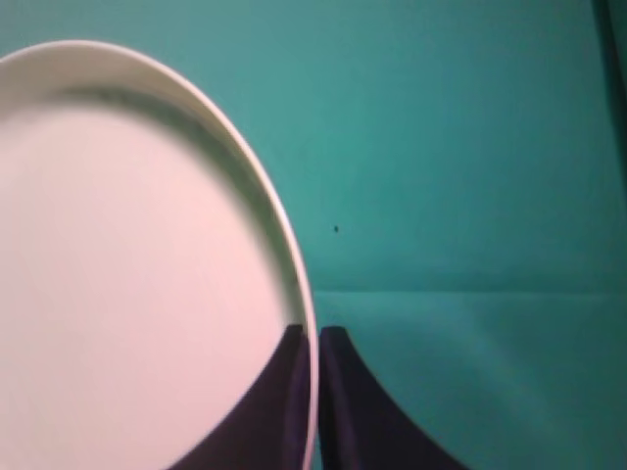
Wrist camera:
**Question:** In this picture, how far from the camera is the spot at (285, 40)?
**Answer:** 32 centimetres.

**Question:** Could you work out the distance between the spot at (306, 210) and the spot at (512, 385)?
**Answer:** 17 centimetres.

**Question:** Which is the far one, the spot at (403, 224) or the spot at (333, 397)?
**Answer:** The spot at (403, 224).

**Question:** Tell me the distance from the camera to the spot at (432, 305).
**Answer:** 31 centimetres.

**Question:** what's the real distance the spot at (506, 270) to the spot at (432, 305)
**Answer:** 5 centimetres.

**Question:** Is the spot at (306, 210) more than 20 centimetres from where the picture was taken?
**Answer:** Yes.

